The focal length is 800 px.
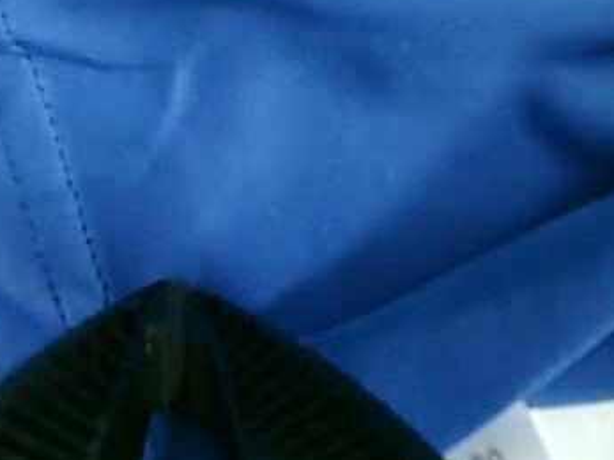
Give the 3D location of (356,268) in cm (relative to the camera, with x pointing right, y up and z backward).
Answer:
(0.8, -0.6, -12.7)

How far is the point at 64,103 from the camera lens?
120 mm

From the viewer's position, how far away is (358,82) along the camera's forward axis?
12.4cm

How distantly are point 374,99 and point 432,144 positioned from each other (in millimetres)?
11

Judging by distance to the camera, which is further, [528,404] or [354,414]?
[528,404]

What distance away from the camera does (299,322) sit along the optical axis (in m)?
0.13

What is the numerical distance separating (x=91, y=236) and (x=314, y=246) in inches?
1.37

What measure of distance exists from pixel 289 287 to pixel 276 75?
0.108 ft

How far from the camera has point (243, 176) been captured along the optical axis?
4.81 inches

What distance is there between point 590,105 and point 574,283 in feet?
0.09

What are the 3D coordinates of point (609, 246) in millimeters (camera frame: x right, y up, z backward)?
(43, -2, -121)

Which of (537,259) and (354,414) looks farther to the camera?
(537,259)

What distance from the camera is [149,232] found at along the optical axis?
0.404 ft

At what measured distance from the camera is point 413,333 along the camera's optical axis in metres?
0.12

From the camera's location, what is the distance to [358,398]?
0.10 meters

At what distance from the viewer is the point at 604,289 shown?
0.12 meters

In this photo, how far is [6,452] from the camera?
87 millimetres

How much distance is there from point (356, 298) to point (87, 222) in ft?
0.14

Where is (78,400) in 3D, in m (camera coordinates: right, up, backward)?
(-0.027, -0.021, -0.096)
